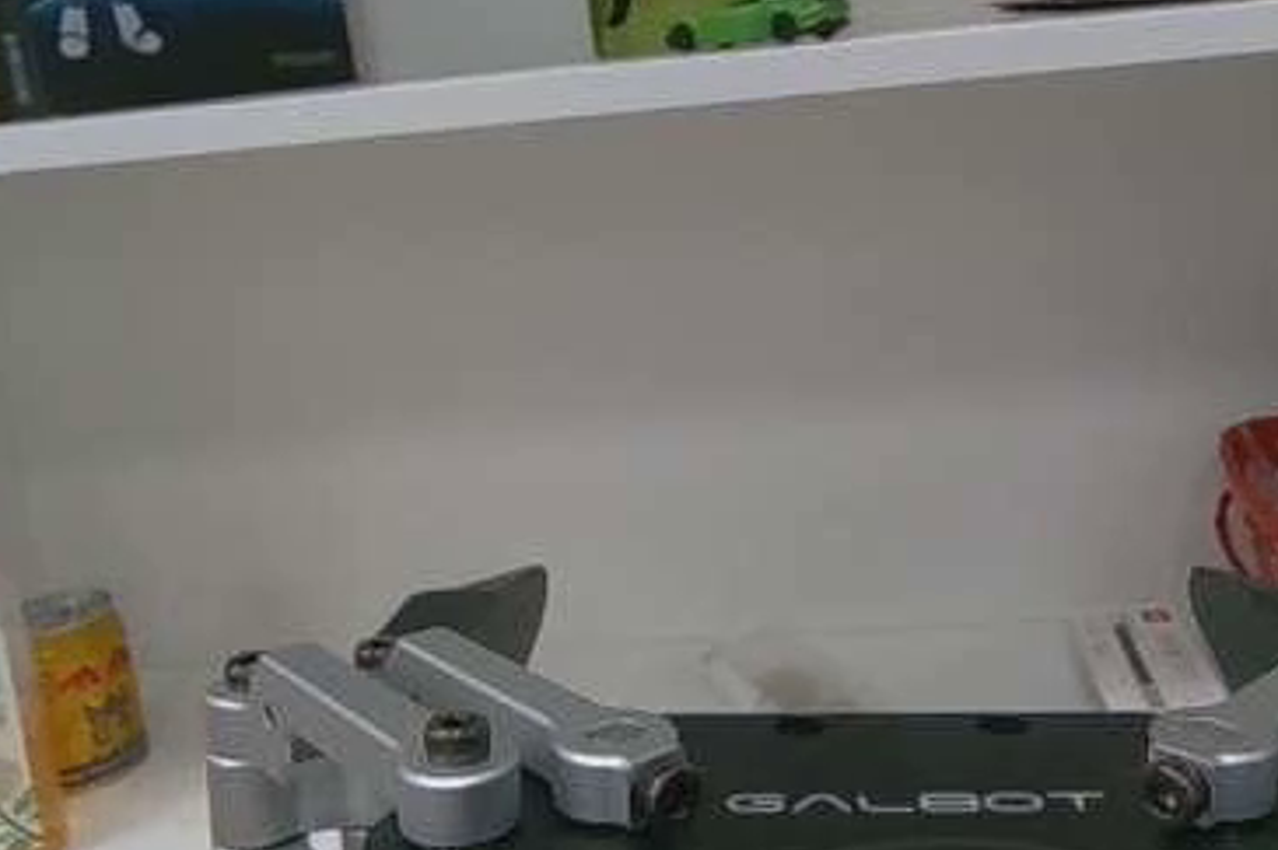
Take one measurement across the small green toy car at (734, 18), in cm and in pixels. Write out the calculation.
Real size ~ 7.5 cm
Endpoints: (672, 25), (849, 6)
Size in the image = sqrt((849 - 672)**2 + (25 - 6)**2) = 178 px
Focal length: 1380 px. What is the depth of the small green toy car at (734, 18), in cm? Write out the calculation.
Depth = focal length * real size / size in the image = 1380 * 7.5 / 178 = 58.1 cm
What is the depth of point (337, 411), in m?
0.793
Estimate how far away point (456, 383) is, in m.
0.782
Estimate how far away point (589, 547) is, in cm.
79.4
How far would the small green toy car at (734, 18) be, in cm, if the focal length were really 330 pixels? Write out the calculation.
Depth = focal length * real size / size in the image = 330 * 7.5 / 178 = 13.9 cm
